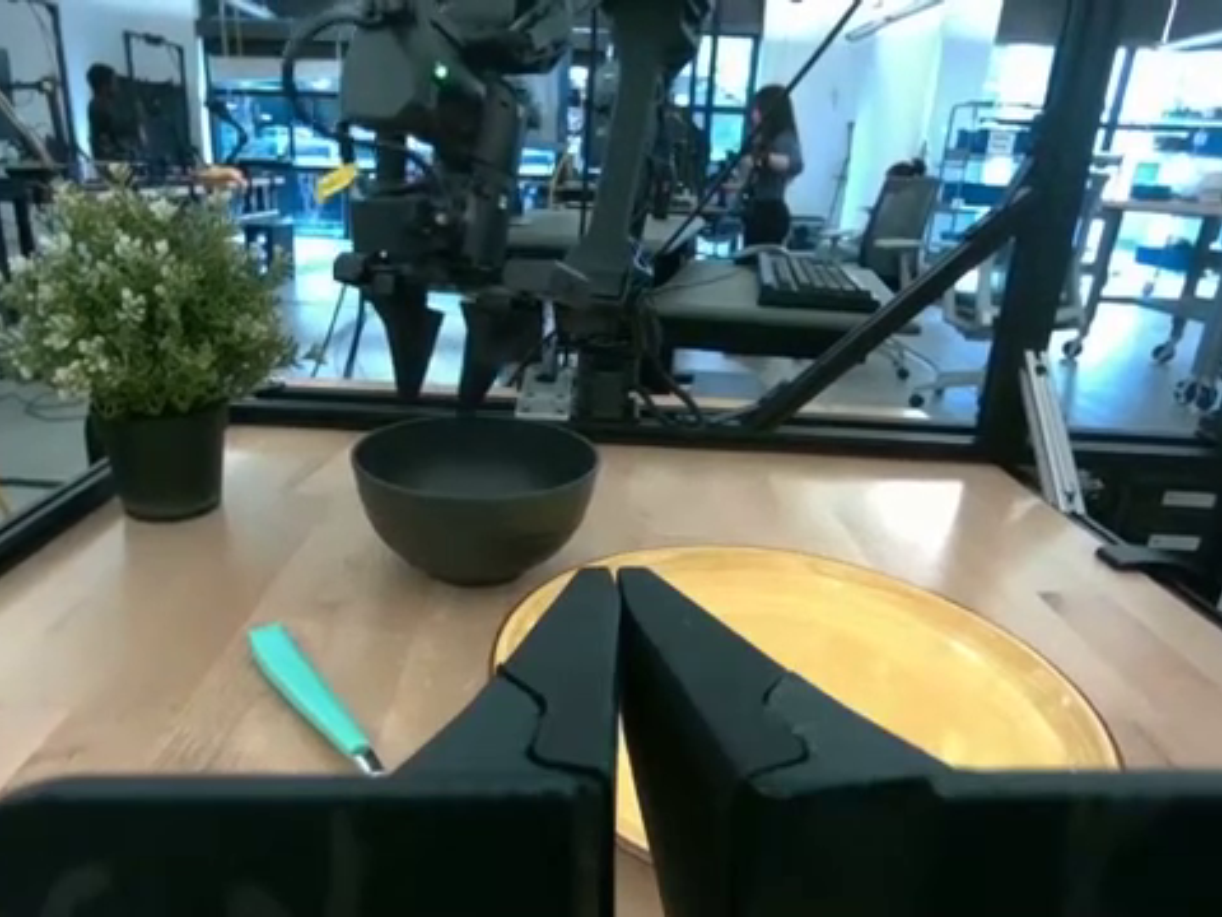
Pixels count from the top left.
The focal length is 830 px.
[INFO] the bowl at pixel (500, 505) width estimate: 128 mm
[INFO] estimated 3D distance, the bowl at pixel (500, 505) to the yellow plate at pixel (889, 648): 218 mm
